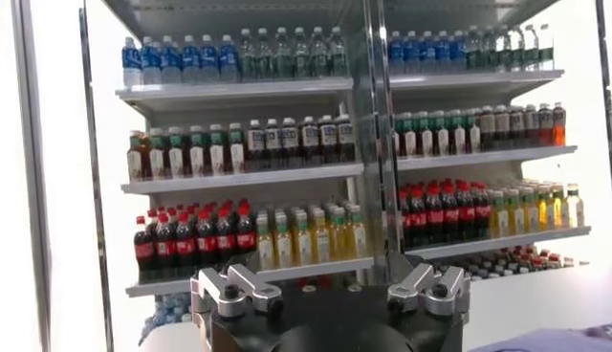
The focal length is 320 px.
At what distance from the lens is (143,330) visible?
110.8 cm

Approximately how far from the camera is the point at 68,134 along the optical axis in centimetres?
163.8

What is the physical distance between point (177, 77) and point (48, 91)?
95.8 cm

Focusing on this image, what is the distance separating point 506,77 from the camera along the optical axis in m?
1.35

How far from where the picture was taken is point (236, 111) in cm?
145.0

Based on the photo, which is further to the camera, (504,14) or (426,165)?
(504,14)

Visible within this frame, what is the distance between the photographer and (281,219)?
116.7 cm

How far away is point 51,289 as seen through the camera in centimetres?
161.9

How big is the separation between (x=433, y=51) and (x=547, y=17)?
94.8 centimetres

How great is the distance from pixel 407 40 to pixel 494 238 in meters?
0.90

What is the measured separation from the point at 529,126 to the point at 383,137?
746 millimetres

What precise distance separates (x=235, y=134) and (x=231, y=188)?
33.7 cm

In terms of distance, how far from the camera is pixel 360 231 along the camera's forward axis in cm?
120.1

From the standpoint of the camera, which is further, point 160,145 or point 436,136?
point 436,136

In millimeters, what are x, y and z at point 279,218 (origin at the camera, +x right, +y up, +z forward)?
(-98, -137, 1168)

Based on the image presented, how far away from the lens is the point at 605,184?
5.537ft

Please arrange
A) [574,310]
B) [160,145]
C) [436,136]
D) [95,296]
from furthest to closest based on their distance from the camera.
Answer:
[95,296]
[436,136]
[160,145]
[574,310]

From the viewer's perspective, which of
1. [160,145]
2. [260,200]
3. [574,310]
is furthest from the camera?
[260,200]

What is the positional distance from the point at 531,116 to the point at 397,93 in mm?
578

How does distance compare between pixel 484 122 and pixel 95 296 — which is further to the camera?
pixel 95 296

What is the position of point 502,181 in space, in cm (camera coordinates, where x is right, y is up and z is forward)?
(99.3, 0.0, 158.5)

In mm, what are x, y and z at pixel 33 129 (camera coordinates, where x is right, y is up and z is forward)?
(-1392, 264, 1598)

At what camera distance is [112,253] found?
1.52m
